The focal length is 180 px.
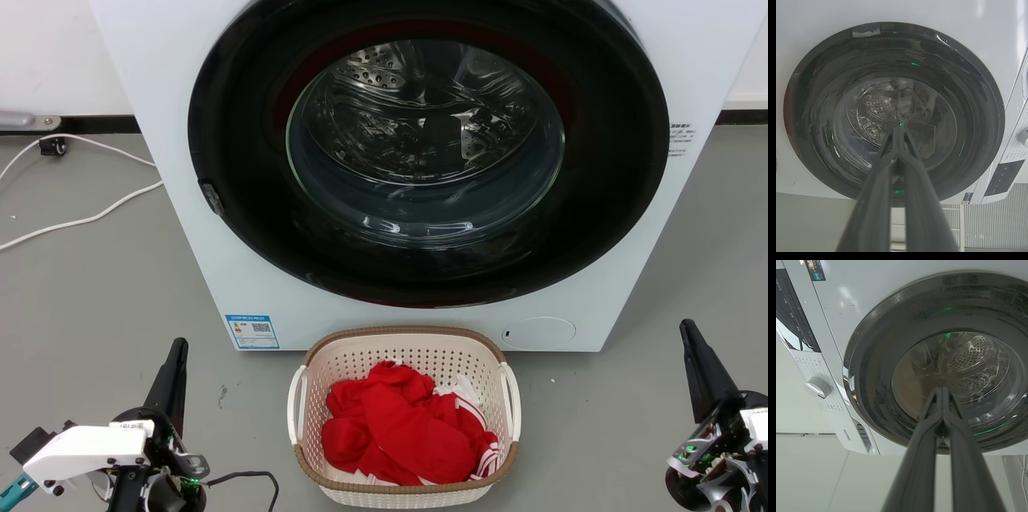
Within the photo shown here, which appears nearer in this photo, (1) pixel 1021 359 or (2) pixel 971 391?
(1) pixel 1021 359

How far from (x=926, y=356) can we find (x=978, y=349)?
112 millimetres

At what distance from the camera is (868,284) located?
305 millimetres

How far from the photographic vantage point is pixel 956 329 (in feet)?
0.950

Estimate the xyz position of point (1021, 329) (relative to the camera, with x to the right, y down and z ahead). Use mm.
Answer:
(193, -94, 261)

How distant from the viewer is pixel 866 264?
0.287 metres

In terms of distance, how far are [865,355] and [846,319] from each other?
0.080m

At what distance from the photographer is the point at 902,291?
27.6 cm

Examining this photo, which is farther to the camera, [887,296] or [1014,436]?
[1014,436]

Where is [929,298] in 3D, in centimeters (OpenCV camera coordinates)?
(3.9, -12.7, 25.6)

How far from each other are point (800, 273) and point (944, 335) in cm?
26.1

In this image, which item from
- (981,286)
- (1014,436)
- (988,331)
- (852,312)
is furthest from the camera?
(1014,436)

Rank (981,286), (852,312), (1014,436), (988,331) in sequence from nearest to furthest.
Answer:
(981,286) < (988,331) < (852,312) < (1014,436)

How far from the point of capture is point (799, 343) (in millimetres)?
437

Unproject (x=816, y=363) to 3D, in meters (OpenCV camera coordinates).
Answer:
(-0.192, -0.053, 0.460)

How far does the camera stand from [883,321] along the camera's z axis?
0.302 m

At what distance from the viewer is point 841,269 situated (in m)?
0.303

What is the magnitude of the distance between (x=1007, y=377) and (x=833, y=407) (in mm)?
464

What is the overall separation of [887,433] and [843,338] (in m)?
0.259

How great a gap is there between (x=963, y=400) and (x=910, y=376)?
16.5 centimetres

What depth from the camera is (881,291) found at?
0.307 meters

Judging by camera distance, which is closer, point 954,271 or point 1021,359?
point 954,271

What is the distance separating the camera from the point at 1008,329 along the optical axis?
26.9 centimetres
